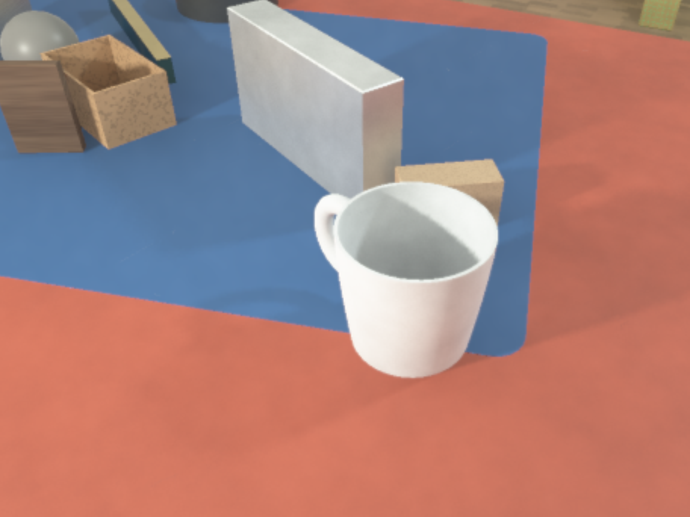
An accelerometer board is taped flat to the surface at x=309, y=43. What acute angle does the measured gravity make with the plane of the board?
90°
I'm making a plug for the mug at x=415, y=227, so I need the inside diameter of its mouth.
71 millimetres
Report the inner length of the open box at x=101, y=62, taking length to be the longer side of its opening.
81 millimetres
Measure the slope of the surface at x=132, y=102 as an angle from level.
90°
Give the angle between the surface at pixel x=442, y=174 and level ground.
0°
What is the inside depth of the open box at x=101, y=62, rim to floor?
40 millimetres
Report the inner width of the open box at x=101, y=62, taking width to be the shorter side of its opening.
50 millimetres
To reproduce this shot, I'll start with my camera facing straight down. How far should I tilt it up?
50°
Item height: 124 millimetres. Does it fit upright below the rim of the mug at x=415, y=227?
no
